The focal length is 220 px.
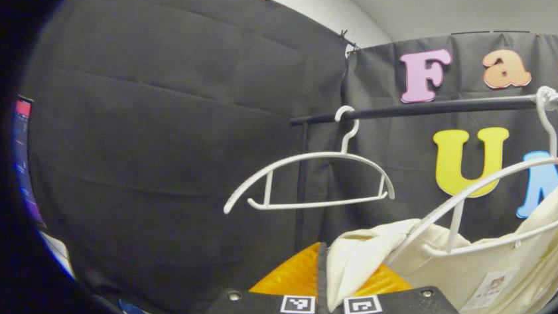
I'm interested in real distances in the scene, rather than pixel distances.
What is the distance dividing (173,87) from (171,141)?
23.4 cm

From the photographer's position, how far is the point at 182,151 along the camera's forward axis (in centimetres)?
74.2

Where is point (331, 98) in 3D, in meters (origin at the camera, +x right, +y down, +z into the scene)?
(0.293, -0.380, 1.141)

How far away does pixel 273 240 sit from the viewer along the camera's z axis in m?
0.934

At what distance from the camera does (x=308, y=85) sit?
3.525 feet

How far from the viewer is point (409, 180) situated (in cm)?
72.9

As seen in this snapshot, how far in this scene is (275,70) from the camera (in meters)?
0.971

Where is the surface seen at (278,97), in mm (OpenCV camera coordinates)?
(-11, -320, 975)

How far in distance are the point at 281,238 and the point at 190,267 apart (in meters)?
0.469

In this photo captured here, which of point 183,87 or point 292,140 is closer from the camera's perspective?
point 183,87

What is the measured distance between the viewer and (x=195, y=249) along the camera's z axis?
75.6 centimetres

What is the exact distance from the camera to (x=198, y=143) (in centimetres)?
77.7

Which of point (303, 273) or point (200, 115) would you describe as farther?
point (200, 115)

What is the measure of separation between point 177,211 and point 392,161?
91.7cm

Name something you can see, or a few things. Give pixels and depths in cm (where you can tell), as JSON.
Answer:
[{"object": "white hanger", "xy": [456, 224]}, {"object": "black rail", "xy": [468, 106], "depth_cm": 19.2}, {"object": "empty hanger", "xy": [309, 180]}, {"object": "cream garment", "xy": [501, 267]}]

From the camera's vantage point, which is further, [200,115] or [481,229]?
[200,115]

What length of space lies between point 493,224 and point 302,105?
104.5cm

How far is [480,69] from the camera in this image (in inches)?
21.02
